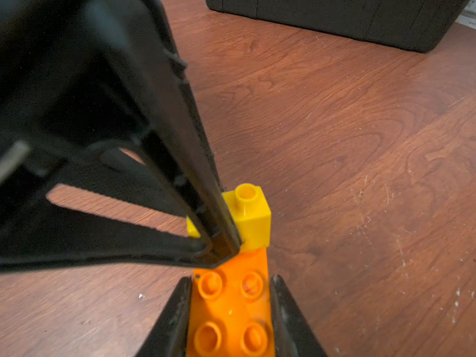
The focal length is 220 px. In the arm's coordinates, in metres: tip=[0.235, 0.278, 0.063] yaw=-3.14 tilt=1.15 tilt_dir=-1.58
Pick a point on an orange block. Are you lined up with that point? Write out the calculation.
Orange block: at (229, 322)
Spot straight below the gripper: (234, 290)
Gap right in the image ≈ -0.002 m
Gap up in the image ≈ -0.012 m
Image right, in the arm's axes = (cos(yaw), sin(yaw)) = (cos(-3.14), sin(-3.14)) = (-1.000, -0.002)
Image up, in the arm's axes = (-sin(yaw), cos(yaw)) = (0.002, -1.000)
Move = gap right × image right + gap up × image up = -0.002 × (-1.000, -0.002) + (-0.012) × (0.002, -1.000) = (0.002, 0.012) m
New position = tip + move = (0.235, 0.278) + (0.002, 0.012) = (0.237, 0.290) m
Length of the move = √(0.002² + 0.012²) = 0.012 m
Lined up (within 0.02 m)? 0.012 < 0.02, so yes
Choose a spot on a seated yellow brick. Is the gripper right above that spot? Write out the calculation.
Seated yellow brick: at (245, 200)
Spot straight below the gripper: (234, 290)
Gap right in the image ≈ 0.004 m
Gap up in the image ≈ 0.024 m
Image right, in the arm's axes = (cos(yaw), sin(yaw)) = (cos(-3.14), sin(-3.14)) = (-1.000, -0.002)
Image up, in the arm's axes = (-sin(yaw), cos(yaw)) = (0.002, -1.000)
Move = gap right × image right + gap up × image up = 0.004 × (-1.000, -0.002) + 0.024 × (0.002, -1.000) = (-0.004, -0.024) m
New position = tip + move = (0.235, 0.278) + (-0.004, -0.024) = (0.231, 0.254) m
Length of the move = √((-0.004)² + (-0.024)²) = 0.024 m
Lined up (within 0.02 m)? 0.024 ≥ 0.02, so no
